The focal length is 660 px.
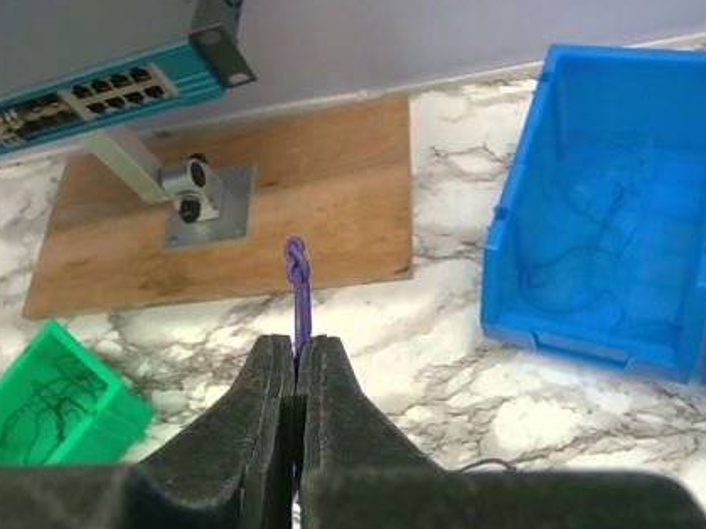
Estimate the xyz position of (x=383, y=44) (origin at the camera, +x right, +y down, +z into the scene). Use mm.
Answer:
(32, -233, 702)

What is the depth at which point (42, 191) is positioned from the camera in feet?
2.722

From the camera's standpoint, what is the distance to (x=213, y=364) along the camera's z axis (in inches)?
24.96

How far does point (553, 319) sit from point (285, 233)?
0.272 m

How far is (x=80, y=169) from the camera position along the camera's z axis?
80.8 cm

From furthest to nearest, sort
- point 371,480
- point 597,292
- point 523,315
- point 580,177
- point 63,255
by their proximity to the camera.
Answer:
point 63,255 → point 580,177 → point 597,292 → point 523,315 → point 371,480

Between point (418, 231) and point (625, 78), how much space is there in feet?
0.727

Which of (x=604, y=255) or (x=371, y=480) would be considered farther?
(x=604, y=255)

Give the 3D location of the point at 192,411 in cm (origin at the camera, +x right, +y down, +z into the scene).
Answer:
(-15.0, 13.8, 61.5)

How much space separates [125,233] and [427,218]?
0.338 metres

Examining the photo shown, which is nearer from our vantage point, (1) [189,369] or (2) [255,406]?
(2) [255,406]

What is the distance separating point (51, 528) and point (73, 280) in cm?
75.0

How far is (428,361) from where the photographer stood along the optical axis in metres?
0.573

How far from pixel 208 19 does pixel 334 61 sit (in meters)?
0.371

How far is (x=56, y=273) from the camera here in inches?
28.92

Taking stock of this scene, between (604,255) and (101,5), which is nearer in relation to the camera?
(101,5)

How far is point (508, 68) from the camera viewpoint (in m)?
0.707

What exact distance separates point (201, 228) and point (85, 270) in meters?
0.145

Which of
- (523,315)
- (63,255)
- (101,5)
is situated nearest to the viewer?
(101,5)

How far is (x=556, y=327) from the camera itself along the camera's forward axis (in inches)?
19.61

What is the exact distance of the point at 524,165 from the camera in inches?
20.02

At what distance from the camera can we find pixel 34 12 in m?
0.428

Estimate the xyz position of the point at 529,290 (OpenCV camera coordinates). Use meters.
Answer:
(0.151, 0.022, 0.573)
